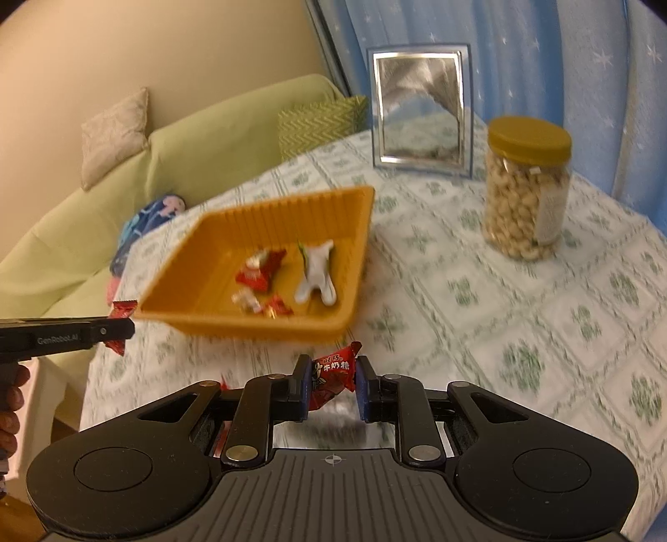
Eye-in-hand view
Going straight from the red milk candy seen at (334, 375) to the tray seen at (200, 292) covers 34 centimetres.
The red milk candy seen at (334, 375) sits 13 centimetres from the camera.
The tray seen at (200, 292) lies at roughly 41 centimetres from the camera.
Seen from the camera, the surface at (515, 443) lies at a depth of 5 centimetres.
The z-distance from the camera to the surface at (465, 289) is 30 centimetres.
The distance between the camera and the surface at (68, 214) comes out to 118 centimetres.
